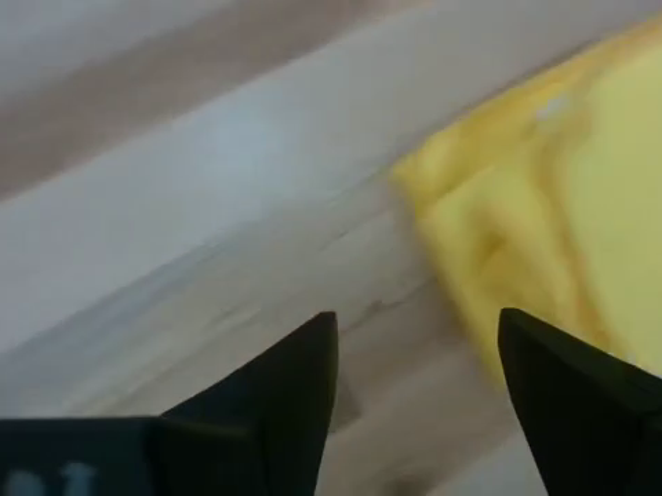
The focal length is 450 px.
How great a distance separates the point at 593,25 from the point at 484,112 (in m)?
0.068

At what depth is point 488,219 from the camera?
15.7 centimetres

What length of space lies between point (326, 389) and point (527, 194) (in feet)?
0.351

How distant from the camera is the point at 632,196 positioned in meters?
0.156

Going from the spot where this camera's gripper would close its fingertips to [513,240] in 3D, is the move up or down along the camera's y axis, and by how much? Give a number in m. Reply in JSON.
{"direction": "up", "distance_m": 0.023}

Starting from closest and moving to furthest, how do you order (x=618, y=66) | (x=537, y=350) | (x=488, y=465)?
1. (x=537, y=350)
2. (x=618, y=66)
3. (x=488, y=465)

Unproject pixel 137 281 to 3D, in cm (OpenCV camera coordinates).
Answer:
(-6.8, 1.2, 16.5)

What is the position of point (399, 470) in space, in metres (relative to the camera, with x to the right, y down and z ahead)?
(0.028, 0.090, 0.177)

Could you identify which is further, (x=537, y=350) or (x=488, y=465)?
(x=488, y=465)

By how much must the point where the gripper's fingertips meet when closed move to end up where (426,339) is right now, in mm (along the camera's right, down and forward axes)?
(18, 16, 68)

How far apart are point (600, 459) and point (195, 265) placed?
14.0cm

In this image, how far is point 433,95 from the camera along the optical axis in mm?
173

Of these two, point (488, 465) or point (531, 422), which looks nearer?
point (531, 422)

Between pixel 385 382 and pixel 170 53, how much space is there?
14.5cm

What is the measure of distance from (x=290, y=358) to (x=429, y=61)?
140 mm

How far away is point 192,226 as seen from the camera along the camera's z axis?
16.6 cm

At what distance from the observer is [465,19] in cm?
17.3

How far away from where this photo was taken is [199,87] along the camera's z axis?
0.541 ft

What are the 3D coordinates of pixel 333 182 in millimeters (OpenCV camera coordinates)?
(1, -25, 171)

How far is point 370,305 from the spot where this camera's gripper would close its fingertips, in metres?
0.066

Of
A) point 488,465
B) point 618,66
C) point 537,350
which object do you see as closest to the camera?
point 537,350

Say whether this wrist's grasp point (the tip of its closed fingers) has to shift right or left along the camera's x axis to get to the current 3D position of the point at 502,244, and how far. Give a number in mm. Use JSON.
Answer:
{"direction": "right", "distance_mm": 41}

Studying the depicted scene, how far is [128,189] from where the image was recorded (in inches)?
6.46

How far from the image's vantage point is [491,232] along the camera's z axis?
15.8 centimetres

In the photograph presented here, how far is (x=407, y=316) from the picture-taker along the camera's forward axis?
17.5 centimetres

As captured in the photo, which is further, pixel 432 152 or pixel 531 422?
pixel 432 152

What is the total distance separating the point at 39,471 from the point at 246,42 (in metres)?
0.158
